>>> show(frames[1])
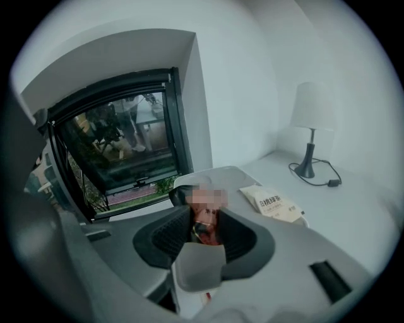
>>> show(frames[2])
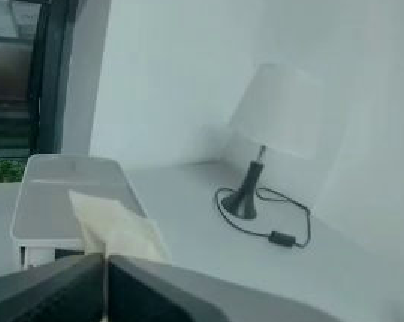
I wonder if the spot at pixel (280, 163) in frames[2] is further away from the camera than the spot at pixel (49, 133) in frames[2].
yes
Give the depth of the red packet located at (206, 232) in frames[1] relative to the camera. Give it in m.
I'd estimate 0.096 m.
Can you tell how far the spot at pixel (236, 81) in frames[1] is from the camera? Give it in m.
The spot at pixel (236, 81) in frames[1] sits about 0.325 m away.
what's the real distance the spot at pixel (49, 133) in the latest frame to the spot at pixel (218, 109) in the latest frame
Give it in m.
Roughly 0.626 m.
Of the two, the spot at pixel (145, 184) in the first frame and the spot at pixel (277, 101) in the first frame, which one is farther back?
That's the spot at pixel (145, 184) in the first frame.
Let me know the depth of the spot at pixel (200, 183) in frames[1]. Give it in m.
0.238 m.
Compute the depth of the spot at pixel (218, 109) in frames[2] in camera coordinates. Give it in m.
Its depth is about 0.843 m.
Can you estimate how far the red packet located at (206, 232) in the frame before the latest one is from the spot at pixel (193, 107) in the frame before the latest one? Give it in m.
Close to 0.442 m.
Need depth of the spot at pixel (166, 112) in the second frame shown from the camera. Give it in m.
Close to 0.663 m.
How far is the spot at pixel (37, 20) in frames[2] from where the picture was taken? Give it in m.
I'd say 0.531 m.
